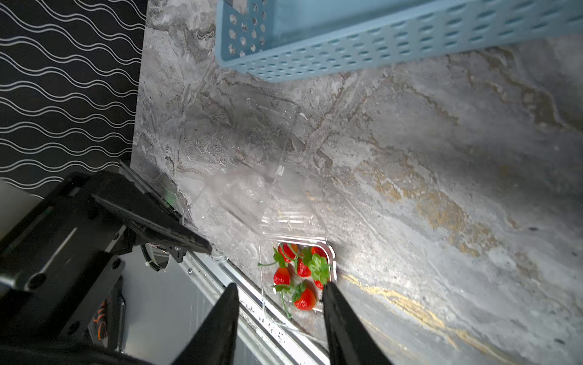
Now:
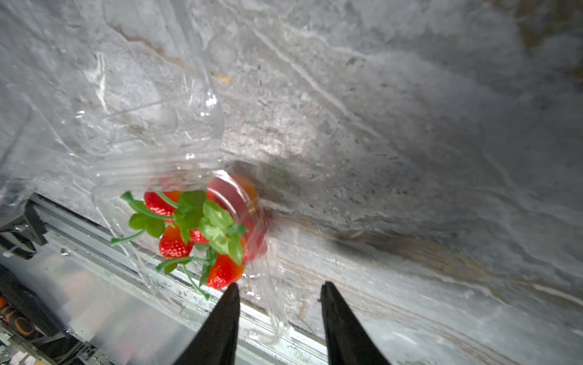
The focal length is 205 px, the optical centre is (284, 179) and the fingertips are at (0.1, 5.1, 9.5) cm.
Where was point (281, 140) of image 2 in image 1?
[348, 236]
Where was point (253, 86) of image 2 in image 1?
[341, 214]
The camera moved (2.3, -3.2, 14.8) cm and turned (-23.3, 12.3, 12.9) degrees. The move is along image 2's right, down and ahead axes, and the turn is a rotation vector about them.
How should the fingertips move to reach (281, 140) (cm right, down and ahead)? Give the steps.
Match in image 1: (348, 236)
Lens distortion: small
Corrected for the turn = (348, 236) rotated by (23.3, -12.3, -12.9) degrees = (302, 141)
Parallax in x = 302 − 281 = 21 px
Pixels from centre = 302 − 284 = 18 px
Depth = (focal length × move right − pixels from centre × move ahead) ÷ parallax = (205 × 2.3 − 18 × 14.8) ÷ 21 = (471.5 − 266.4) ÷ 21 = 205.1 ÷ 21 = 9.8 cm
Right of the camera ≈ -0.1 cm
Down from the camera ≈ -1.7 cm
From the fingertips = (right, down, depth) − fingertips = (-0.1, -1.7, 9.8) − (0.1, 5.1, 9.5) = (-0.2, -6.8, 0.3) cm
If I closed now, would that point be between the fingertips? no
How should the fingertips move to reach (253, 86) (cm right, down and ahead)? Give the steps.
Match in image 1: (341, 214)
Lens distortion: small
Corrected for the turn = (341, 214) rotated by (23.3, -12.3, -12.9) degrees = (293, 121)
Parallax in x = 293 − 253 = 40 px
Pixels from centre = 293 − 284 = 9 px
Depth = (focal length × move right − pixels from centre × move ahead) ÷ parallax = (205 × 2.3 − 9 × 14.8) ÷ 40 = (471.5 − 133.2) ÷ 40 = 338.3 ÷ 40 = 8.5 cm
Right of the camera ≈ -1.3 cm
Down from the camera ≈ -3.6 cm
From the fingertips = (right, down, depth) − fingertips = (-1.3, -3.6, 8.5) − (0.1, 5.1, 9.5) = (-1.4, -8.7, -1.0) cm
If I closed now, would that point be between the fingertips? no
